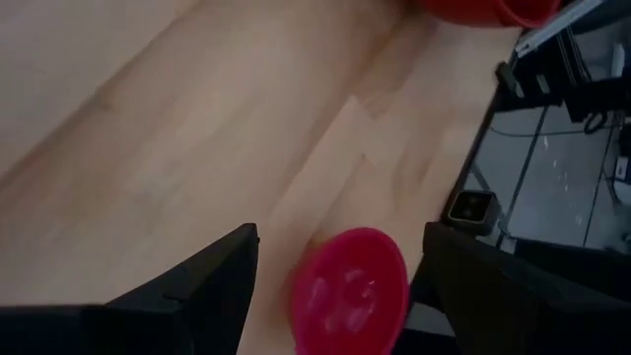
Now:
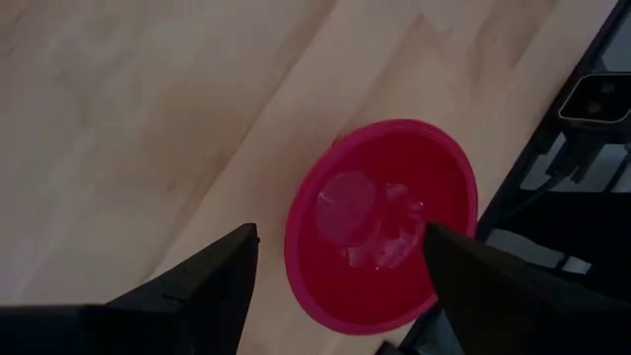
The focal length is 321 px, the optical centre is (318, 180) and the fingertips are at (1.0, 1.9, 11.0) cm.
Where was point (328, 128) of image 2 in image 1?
[307, 229]
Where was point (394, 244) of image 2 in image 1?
[357, 313]
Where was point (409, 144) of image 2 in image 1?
[365, 241]
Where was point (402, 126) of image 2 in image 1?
[361, 232]
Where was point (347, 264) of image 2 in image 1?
[325, 331]
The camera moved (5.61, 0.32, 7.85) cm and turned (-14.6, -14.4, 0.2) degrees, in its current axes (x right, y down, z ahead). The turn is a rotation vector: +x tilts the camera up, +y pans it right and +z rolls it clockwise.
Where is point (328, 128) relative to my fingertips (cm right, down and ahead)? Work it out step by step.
In image 1: (307, 229)
Lens distortion: small
Corrected for the turn = (307, 229) rotated by (14.6, 14.4, -0.2) degrees = (389, 146)
Parallax in x = 389 - 328 = 61 px
Pixels from centre = 389 - 318 = 71 px
Depth = (focal length × move right - pixels from centre × move ahead) / parallax = (321 × 5.61 - 71 × 7.85) / 61 = (1800.81 - 557.35) / 61 = 1243.46 / 61 = 20.4 cm
Right of the camera = (x - centre x) × depth / focal length = (328 - 318) × 20.4 / 321 = 0.6 cm
Down from the camera = (y - centre y) × depth / focal length = (128 - 180) × 20.4 / 321 = -3.3 cm
From the fingertips = (right, down, depth) - fingertips = (0.6, -3.3, 20.4) - (1.0, 1.9, 11.0) = (-0.4, -5.2, 9.4) cm
Between the fingers? no
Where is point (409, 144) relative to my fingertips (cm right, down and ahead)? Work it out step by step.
In image 1: (365, 241)
Lens distortion: small
Corrected for the turn = (365, 241) rotated by (14.6, 14.4, -0.2) degrees = (451, 159)
Parallax in x = 451 - 409 = 42 px
Pixels from centre = 451 - 318 = 133 px
Depth = (focal length × move right - pixels from centre × move ahead) / parallax = (321 × 5.61 - 133 × 7.85) / 42 = (1800.81 - 1044.05) / 42 = 756.76 / 42 = 18.0 cm
Right of the camera = (x - centre x) × depth / focal length = (409 - 318) × 18.0 / 321 = 5.1 cm
Down from the camera = (y - centre y) × depth / focal length = (144 - 180) × 18.0 / 321 = -2.0 cm
From the fingertips = (right, down, depth) - fingertips = (5.1, -2.0, 18.0) - (1.0, 1.9, 11.0) = (4.1, -3.9, 7.0) cm
Between the fingers? no
